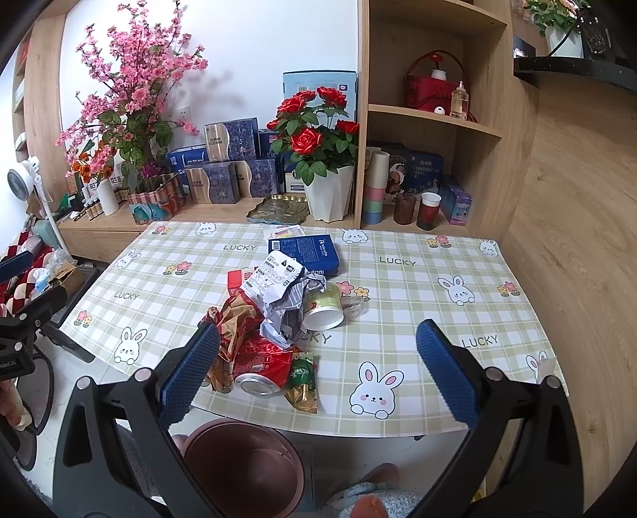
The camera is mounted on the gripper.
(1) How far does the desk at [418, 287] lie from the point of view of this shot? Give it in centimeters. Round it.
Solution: ~51 cm
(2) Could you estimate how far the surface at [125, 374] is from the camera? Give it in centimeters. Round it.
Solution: ~31 cm
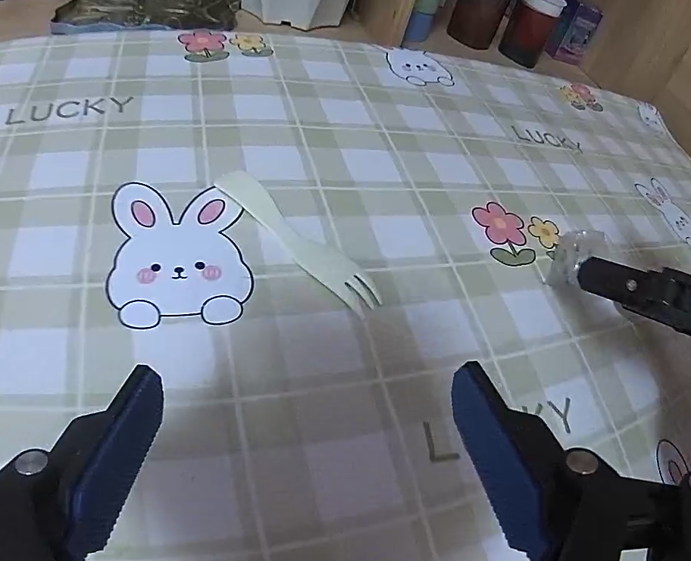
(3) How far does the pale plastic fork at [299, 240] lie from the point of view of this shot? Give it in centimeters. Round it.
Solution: ~25 cm
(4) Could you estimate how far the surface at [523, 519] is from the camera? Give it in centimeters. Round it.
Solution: ~7 cm
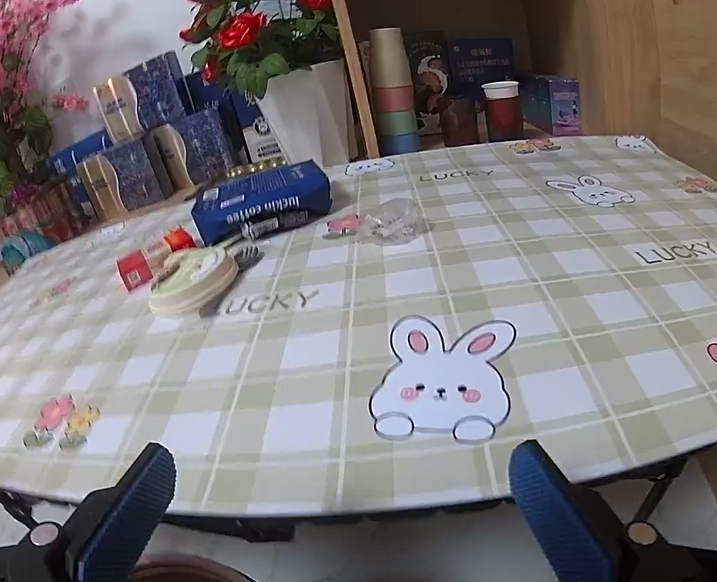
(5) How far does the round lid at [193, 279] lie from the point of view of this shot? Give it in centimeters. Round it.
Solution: ~33 cm
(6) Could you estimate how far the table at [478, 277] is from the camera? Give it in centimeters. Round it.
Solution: ~29 cm
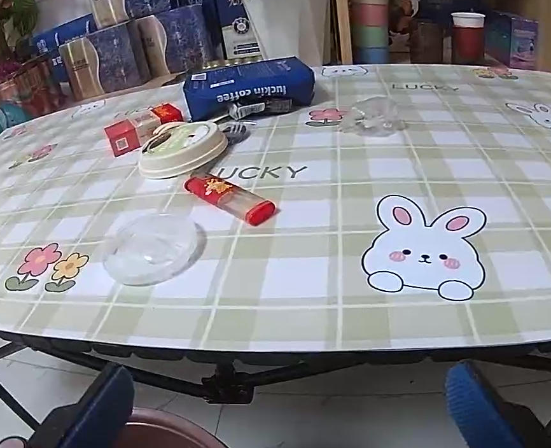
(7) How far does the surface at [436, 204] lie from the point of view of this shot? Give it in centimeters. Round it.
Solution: ~25 cm
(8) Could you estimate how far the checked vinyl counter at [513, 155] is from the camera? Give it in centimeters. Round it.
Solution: ~30 cm
